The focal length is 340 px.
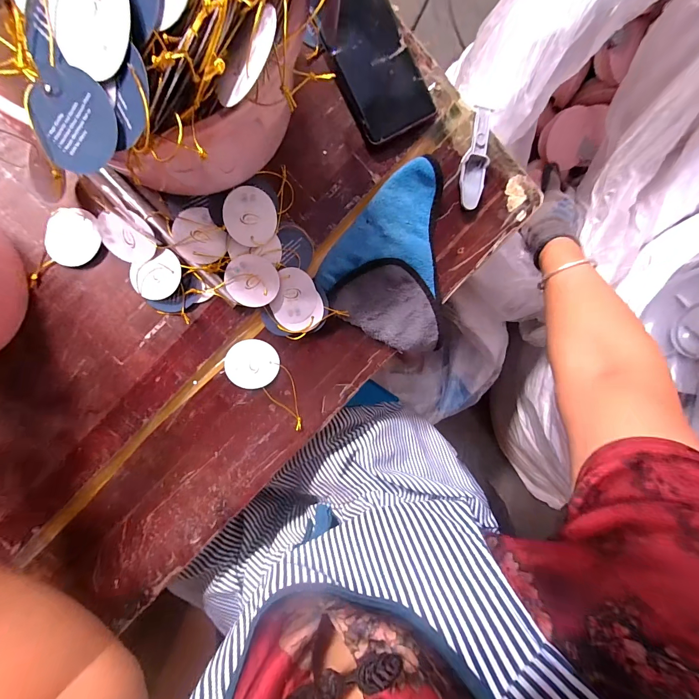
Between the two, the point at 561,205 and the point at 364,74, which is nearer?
the point at 364,74

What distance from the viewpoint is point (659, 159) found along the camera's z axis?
16.70 inches

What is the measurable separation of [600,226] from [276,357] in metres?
0.476

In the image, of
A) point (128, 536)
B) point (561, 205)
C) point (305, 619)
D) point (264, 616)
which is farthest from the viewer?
point (561, 205)

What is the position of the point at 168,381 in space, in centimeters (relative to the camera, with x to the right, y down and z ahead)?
(-18.3, 3.2, 34.2)

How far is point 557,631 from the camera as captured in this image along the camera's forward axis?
177mm

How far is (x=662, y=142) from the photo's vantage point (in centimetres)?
41.5

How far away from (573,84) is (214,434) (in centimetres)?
71.2

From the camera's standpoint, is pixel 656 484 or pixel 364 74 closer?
pixel 656 484

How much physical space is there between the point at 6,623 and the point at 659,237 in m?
0.858

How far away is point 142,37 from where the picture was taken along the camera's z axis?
16.7 centimetres

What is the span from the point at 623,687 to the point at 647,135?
0.549 m

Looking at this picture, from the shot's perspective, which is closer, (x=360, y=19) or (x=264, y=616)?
(x=264, y=616)

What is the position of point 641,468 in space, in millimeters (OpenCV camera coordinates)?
(187, 76, 217)

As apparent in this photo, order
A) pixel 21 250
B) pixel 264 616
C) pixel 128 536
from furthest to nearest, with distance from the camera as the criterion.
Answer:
pixel 128 536, pixel 21 250, pixel 264 616

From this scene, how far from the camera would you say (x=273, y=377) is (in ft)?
1.158

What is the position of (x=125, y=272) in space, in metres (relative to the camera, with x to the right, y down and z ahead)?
(-0.217, -0.074, 0.328)

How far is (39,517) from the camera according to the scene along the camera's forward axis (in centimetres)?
34.6

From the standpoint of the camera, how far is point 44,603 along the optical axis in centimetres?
28.7

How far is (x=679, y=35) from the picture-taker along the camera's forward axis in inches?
14.33

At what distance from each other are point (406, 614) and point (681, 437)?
0.236 m

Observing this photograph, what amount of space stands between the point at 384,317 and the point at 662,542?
0.253 metres

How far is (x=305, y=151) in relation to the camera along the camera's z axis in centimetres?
33.2
